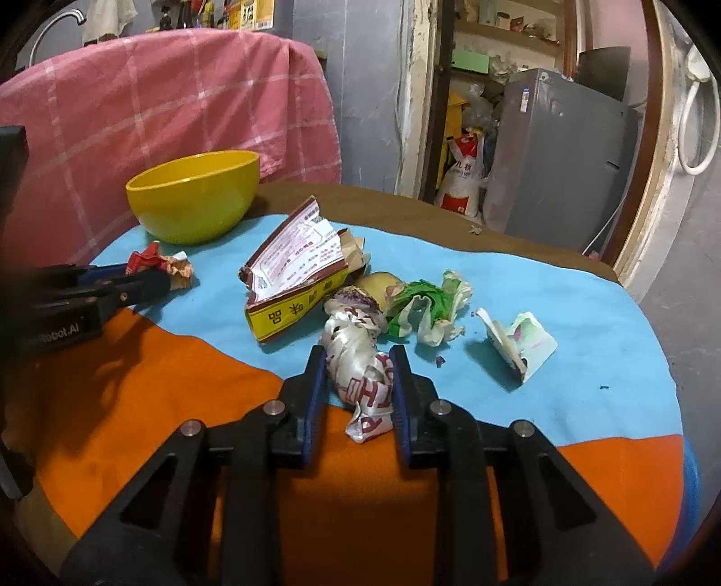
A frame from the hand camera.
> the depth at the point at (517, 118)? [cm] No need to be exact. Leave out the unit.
81
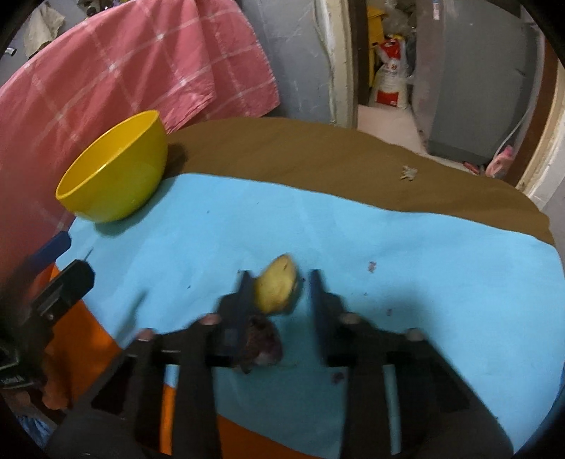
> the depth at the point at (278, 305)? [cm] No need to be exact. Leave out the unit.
10
